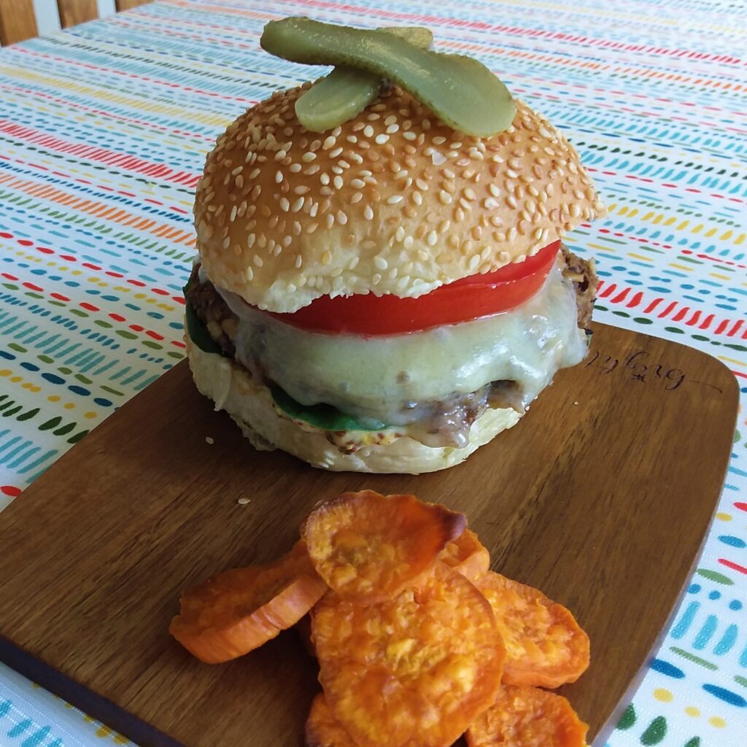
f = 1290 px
Prompt: How long is the sesame seed bun at (379,200), measured along its longest visible side, in cm?
Response: 10.2 centimeters.

Prompt: Is the burger's width bigger than 5 centimeters?
Response: Yes.

Prompt: Check the length of the red tomato slice at (430,304). Answer in cm.
Response: 7.5 centimeters.

